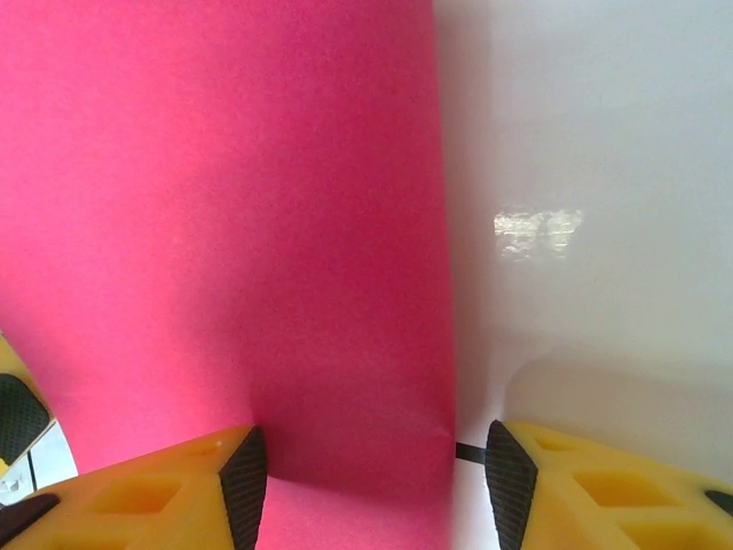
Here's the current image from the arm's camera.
The photo places point (x=671, y=196) at a depth of 3.0 inches.
Point (x=236, y=430) lies at a distance from point (x=671, y=196) of about 3.5 inches.
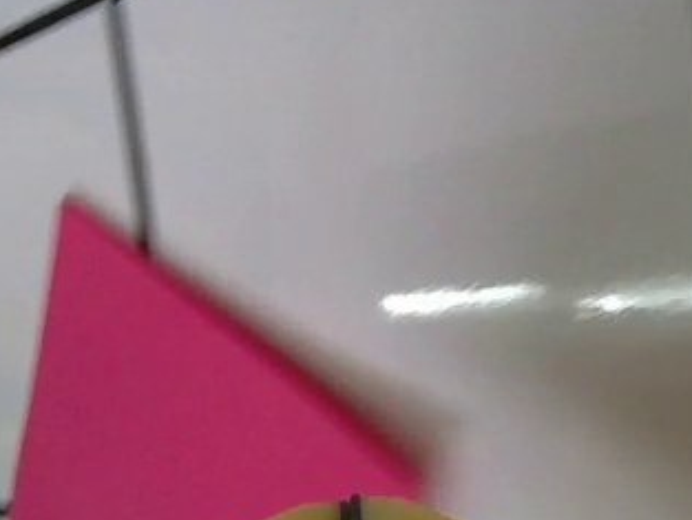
The photo places point (x=226, y=441) at a depth of 5.1 inches.
Point (x=407, y=220) lies at a distance from point (x=423, y=514) of about 1.8 inches.
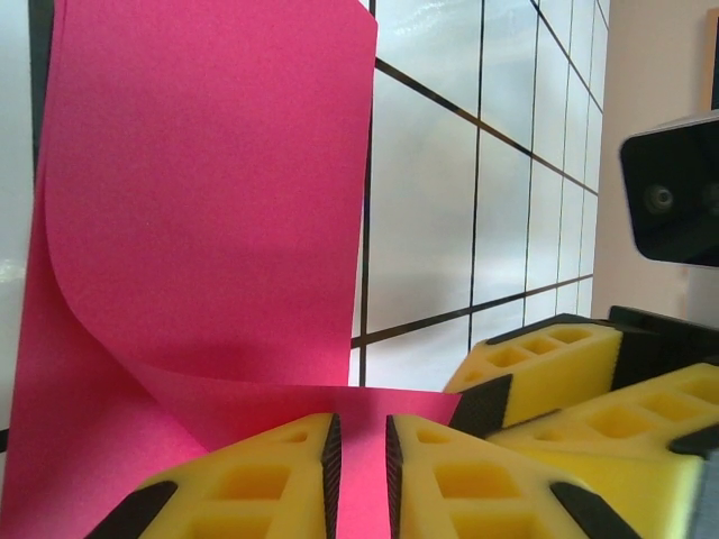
The photo places point (x=343, y=79) at a depth of 5.7 inches.
Point (x=79, y=399) lies at a distance from point (x=292, y=356) of about 2.3 inches.
